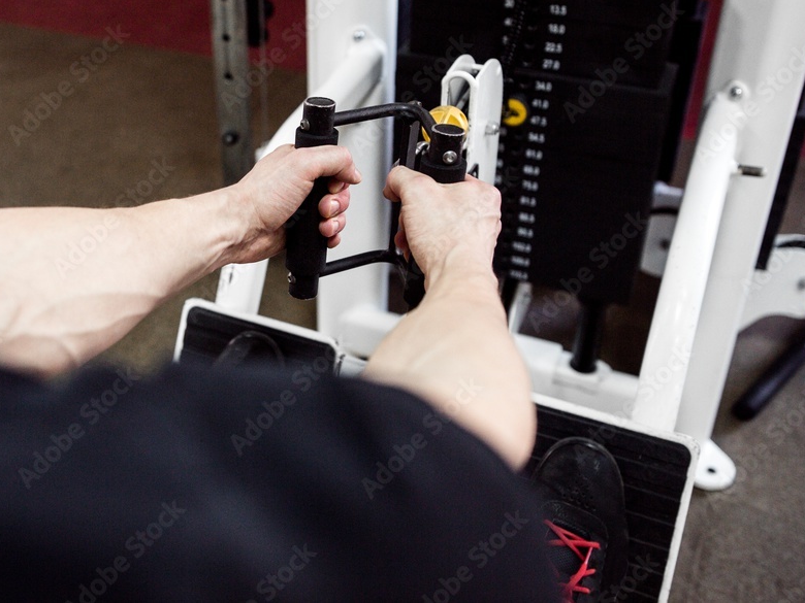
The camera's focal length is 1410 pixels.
Question: What size is the black rubber grip at 309,210 along its longest edge in centimeters?
Answer: 14 cm.

Question: At what distance from the camera does the black rubber grip at 309,210 appear in centimeters?
Answer: 93 cm.

